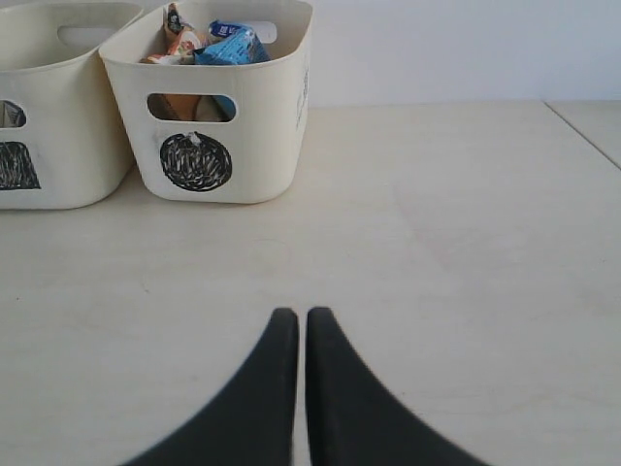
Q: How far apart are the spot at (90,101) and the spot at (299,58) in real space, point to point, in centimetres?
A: 19.0 cm
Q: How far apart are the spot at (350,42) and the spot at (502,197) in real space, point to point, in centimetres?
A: 28.5 cm
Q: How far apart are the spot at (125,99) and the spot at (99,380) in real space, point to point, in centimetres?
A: 23.1 cm
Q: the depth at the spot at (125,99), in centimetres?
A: 41.5 cm
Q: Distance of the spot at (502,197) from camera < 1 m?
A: Yes
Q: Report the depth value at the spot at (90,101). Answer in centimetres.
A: 43.1 cm
